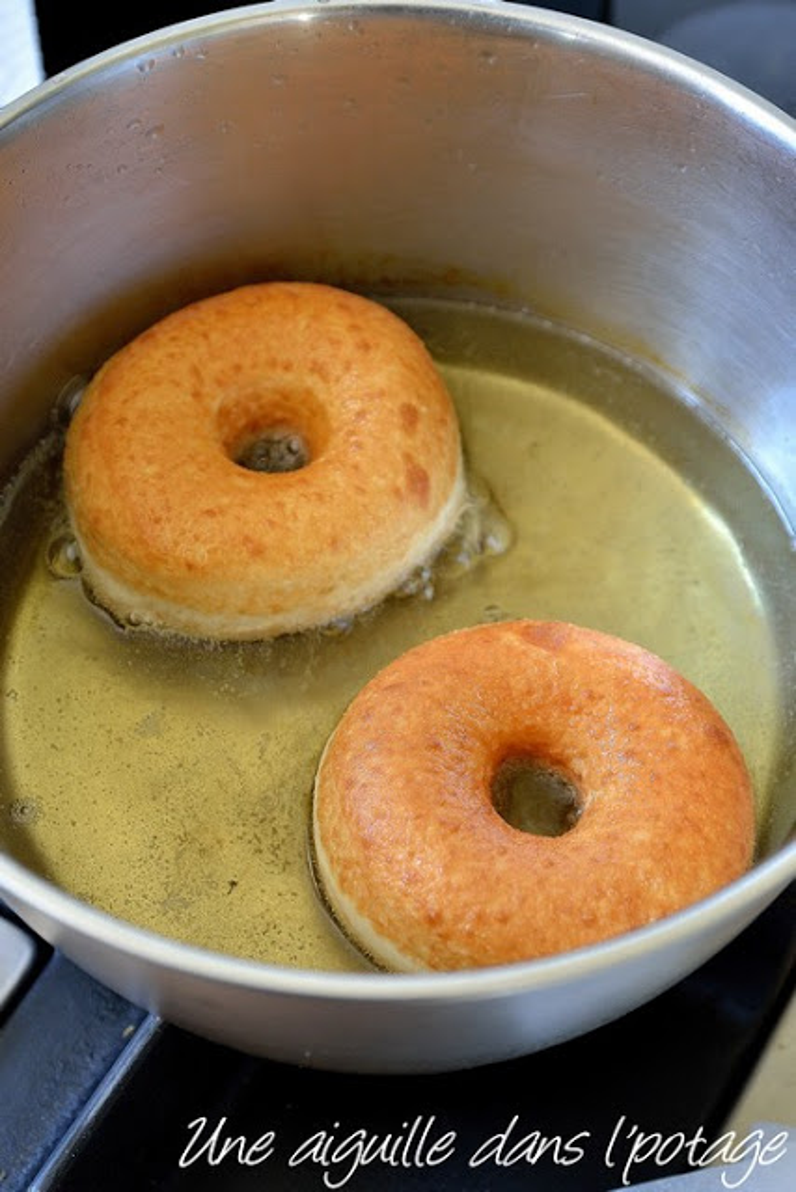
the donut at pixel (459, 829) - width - 9.3 cm
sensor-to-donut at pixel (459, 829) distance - 43.0 cm
